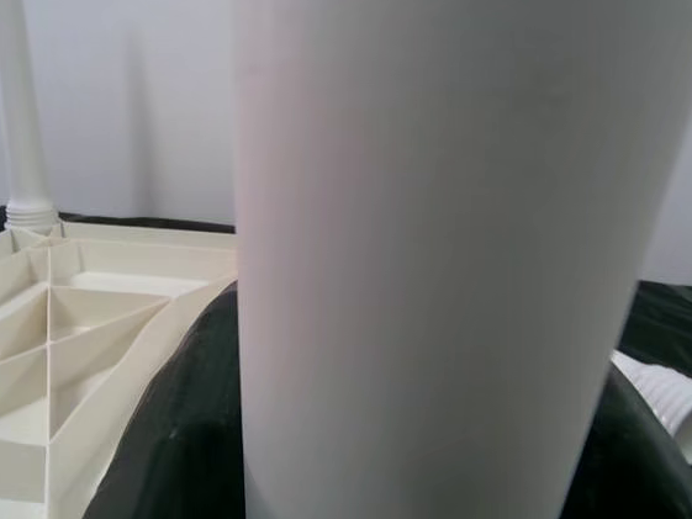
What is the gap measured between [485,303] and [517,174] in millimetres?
14

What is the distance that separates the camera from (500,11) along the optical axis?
4.2cm

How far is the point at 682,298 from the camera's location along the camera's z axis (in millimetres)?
531

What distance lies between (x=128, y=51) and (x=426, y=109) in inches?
26.41

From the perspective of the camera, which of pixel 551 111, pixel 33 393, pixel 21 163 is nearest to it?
pixel 551 111

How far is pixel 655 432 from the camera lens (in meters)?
0.07

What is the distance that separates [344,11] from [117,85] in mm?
676

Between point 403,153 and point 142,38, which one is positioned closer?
point 403,153

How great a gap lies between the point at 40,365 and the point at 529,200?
0.34 meters

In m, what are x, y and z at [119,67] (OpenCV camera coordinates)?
(-0.288, -0.244, 0.611)

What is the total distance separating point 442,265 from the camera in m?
0.05

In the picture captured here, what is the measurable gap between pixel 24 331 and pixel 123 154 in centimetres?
36.1

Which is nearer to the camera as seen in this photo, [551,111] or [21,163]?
[551,111]

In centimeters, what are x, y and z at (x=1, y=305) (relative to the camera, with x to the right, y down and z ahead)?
(-28.7, 3.8, 40.6)

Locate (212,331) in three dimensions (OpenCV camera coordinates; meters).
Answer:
(-0.019, 0.010, 0.071)

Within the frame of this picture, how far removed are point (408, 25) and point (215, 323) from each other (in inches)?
1.90

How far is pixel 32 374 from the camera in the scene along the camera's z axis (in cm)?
30.5

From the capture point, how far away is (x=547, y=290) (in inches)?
2.06

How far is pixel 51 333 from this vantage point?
0.36m

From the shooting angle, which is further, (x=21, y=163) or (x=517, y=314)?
(x=21, y=163)

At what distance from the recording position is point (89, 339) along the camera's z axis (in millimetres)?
339

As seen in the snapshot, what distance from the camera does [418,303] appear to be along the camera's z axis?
0.170ft

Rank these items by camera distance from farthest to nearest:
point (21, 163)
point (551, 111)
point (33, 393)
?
point (21, 163) → point (33, 393) → point (551, 111)
